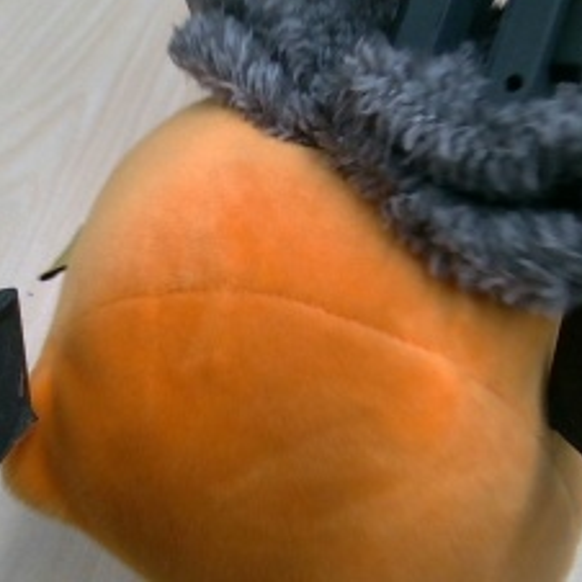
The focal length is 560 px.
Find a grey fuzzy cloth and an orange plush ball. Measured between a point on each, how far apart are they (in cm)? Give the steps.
Grey fuzzy cloth: at (567, 197), depth: about 8.3 cm
Orange plush ball: at (292, 433), depth: about 8.1 cm
Gap across the image: about 5.4 cm
Depth gap = 8.3 - 8.1 = 0.2 cm
Straight-line distance = sqrt(gap across the image^2 + depth gap^2) = sqrt(5.4^2 + 0.2^2) = 5.4 cm
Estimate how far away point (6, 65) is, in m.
0.29
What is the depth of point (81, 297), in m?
0.09
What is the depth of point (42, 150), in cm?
24.9
